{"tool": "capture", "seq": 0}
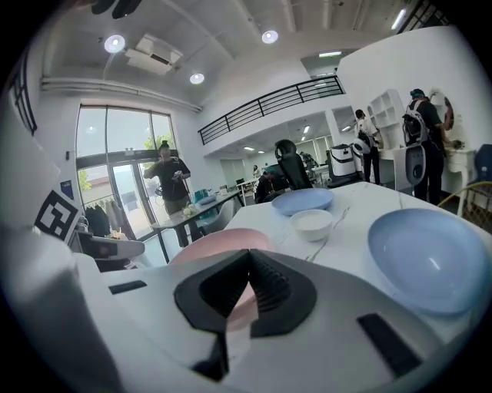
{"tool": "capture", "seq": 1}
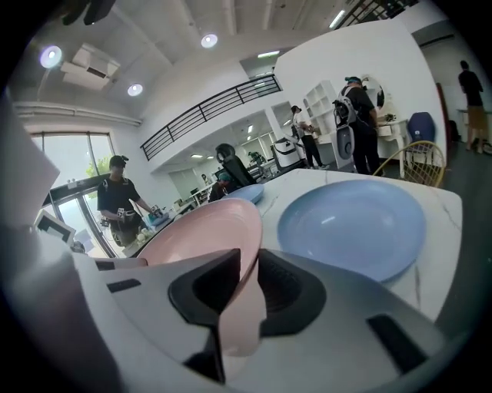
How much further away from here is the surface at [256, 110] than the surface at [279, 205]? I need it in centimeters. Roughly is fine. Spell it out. Three hundred nineteen centimetres.
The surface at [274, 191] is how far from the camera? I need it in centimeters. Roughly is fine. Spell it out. Forty-eight centimetres.
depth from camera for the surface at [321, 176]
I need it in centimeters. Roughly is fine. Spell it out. Forty-one centimetres.
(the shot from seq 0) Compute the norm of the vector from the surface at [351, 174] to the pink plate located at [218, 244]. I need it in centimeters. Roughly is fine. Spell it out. Three hundred seventy centimetres.
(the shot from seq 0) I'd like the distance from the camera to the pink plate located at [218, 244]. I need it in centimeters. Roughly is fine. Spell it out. Thirty-two centimetres.
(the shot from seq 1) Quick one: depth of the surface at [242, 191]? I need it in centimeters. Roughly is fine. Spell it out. Sixty-one centimetres.
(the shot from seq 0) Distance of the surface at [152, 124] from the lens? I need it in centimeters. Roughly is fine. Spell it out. Three hundred eighteen centimetres.
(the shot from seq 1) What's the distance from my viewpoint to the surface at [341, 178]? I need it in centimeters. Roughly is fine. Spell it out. Thirty-three centimetres.
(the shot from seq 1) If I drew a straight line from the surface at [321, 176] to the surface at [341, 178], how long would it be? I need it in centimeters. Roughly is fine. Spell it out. Nine centimetres.
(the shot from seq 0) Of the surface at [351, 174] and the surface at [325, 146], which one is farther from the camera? The surface at [325, 146].
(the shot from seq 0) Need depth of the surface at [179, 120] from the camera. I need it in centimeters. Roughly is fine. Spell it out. Four hundred three centimetres.
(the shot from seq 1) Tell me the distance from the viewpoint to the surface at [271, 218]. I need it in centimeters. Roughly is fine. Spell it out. Thirty-one centimetres.
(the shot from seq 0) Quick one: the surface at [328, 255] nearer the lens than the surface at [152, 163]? Yes.
